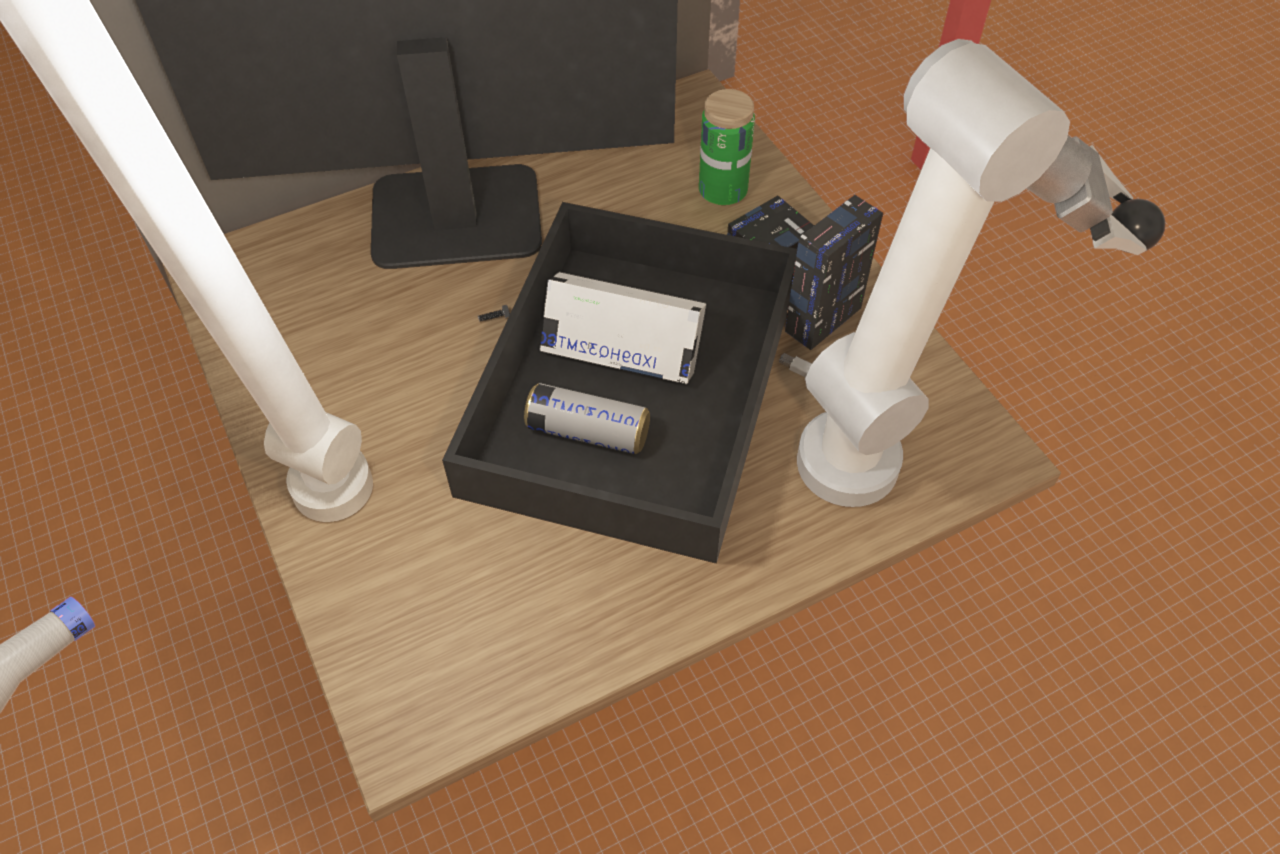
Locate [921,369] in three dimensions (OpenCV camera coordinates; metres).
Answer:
(0.335, -0.068, 1.344)

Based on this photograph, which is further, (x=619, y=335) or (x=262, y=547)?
(x=262, y=547)

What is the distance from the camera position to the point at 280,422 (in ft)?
3.577

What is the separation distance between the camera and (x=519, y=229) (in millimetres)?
1467

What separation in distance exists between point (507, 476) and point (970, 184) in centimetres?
54.5

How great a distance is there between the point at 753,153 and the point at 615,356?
0.430 metres

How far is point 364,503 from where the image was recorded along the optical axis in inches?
48.63

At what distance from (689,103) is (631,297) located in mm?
473

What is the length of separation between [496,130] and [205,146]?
34.6cm

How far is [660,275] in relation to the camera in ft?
4.689

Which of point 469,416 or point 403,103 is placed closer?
point 469,416

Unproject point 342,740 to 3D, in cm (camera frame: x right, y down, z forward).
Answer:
(-28.7, 30.2, 108.9)

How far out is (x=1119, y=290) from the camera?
2469 mm

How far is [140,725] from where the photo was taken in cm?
191.6

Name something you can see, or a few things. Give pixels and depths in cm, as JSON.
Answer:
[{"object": "bolt", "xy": [495, 314], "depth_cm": 138.3}, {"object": "ball", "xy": [1141, 220], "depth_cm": 116.0}]

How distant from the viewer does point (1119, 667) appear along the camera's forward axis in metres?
1.967

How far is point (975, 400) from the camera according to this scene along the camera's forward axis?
4.323 ft

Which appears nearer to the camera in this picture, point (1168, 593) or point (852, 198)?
point (852, 198)
